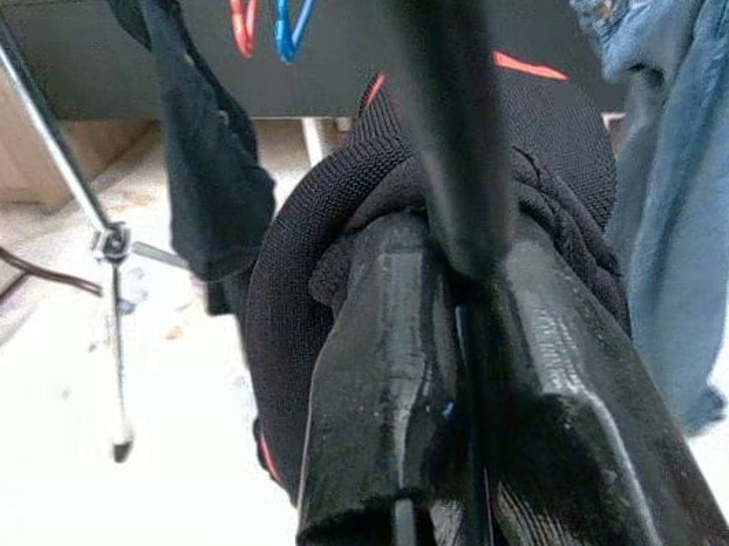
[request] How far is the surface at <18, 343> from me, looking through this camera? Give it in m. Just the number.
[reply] 1.174
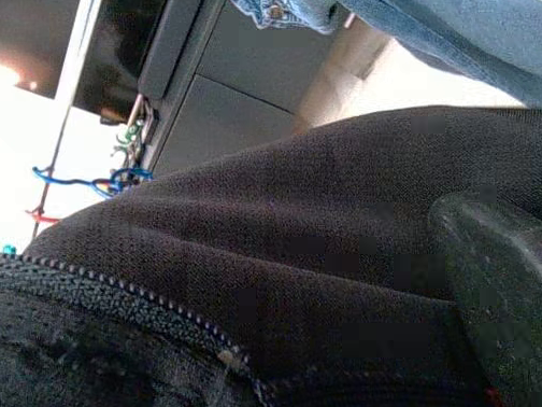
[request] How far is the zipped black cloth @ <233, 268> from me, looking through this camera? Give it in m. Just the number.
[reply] 0.070
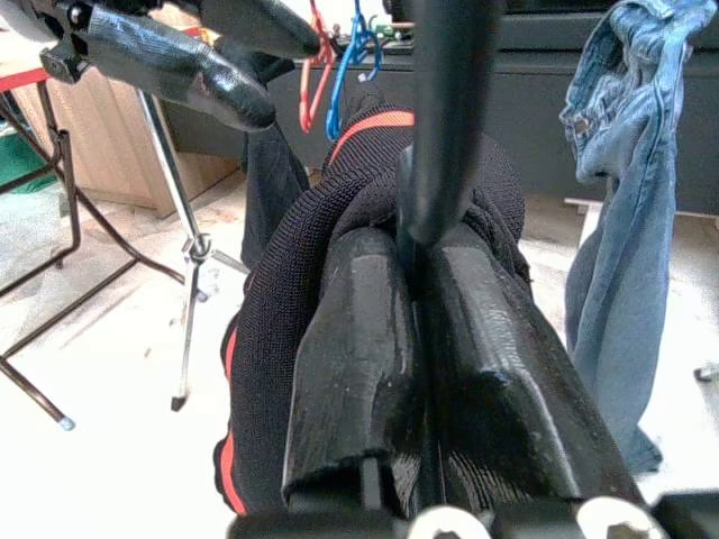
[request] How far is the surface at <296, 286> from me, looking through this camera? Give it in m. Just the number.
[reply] 0.095
